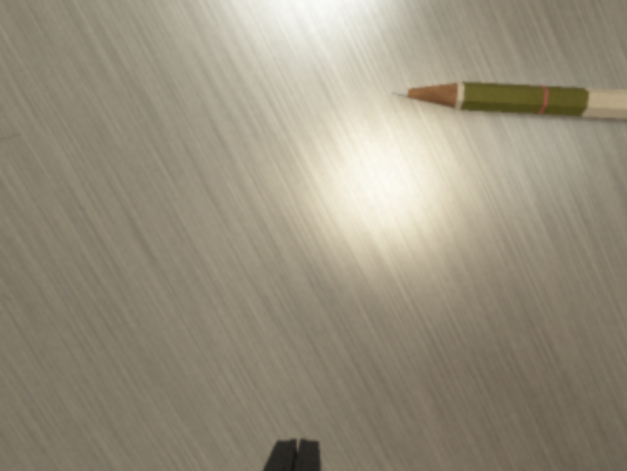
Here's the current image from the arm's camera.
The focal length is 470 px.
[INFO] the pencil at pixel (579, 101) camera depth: 0.16 m
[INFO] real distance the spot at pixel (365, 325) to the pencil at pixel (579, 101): 0.11 m
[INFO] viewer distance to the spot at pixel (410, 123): 0.18 m
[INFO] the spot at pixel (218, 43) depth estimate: 0.18 m
